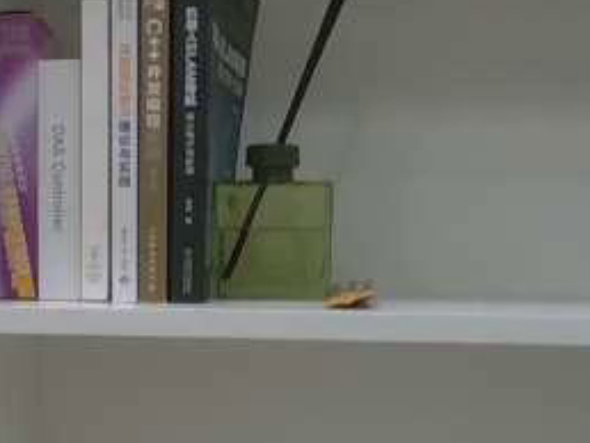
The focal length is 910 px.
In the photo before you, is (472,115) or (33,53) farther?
(472,115)

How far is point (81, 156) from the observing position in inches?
24.33

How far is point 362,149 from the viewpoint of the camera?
2.670 ft

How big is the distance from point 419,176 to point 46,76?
1.134ft

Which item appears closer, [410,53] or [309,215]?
[309,215]

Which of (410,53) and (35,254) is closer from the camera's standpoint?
(35,254)

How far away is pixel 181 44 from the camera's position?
0.621 m

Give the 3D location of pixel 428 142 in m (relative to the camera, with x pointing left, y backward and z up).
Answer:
(-0.112, -0.816, 0.067)

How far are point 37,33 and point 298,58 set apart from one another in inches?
10.32

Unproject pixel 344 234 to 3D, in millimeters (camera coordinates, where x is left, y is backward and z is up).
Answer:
(-41, -811, -12)

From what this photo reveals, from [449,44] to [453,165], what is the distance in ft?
0.341

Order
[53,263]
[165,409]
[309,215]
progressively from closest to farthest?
[53,263] < [309,215] < [165,409]

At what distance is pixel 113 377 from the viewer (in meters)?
0.797

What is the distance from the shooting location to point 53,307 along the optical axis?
0.574 meters

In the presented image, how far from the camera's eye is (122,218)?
0.616m

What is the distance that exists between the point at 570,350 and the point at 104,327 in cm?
43.8

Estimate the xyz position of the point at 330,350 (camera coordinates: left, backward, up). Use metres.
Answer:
(-0.030, -0.806, -0.115)

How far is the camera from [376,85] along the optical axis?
2.676 feet

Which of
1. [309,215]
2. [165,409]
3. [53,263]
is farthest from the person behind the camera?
[165,409]

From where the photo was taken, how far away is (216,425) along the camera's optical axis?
0.801m

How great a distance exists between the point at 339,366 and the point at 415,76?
26.1cm

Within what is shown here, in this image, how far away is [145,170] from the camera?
0.617 m

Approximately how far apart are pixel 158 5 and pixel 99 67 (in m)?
0.058
